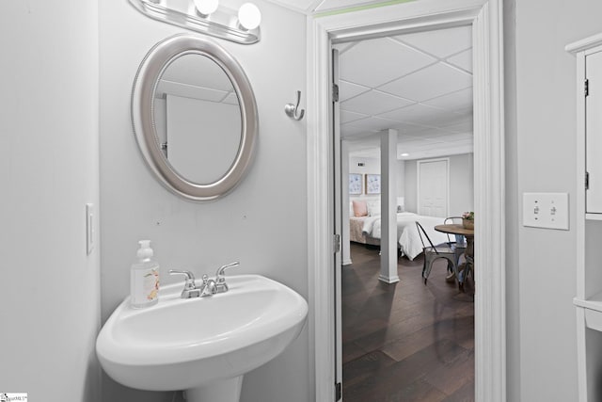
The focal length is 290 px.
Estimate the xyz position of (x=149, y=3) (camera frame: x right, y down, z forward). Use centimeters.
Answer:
(-57, -74, 107)

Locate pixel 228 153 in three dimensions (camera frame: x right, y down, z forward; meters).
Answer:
(-0.32, -0.20, 1.24)

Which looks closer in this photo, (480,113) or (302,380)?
(480,113)

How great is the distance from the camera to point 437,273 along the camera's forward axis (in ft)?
14.8

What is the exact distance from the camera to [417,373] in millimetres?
2004

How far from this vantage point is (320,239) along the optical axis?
140cm

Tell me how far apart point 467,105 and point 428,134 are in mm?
1684

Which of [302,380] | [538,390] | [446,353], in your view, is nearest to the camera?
[538,390]

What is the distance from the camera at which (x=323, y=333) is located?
138 cm

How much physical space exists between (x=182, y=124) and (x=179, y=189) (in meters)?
0.27

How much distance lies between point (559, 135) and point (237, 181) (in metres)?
1.18

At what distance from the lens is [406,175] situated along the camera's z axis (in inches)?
368

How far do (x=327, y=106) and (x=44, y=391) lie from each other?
1319 millimetres

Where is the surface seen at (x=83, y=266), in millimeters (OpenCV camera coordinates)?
(-543, 164, 714)

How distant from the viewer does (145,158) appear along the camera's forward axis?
108 cm

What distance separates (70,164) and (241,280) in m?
0.79

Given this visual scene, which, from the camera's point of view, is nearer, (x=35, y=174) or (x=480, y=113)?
(x=35, y=174)

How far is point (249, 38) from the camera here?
1.27m

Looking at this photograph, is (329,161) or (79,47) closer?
(79,47)

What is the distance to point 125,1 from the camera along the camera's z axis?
1.05 metres

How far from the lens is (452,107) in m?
3.49

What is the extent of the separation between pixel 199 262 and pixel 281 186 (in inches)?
19.4

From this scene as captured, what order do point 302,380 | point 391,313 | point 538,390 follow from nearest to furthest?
point 538,390 < point 302,380 < point 391,313
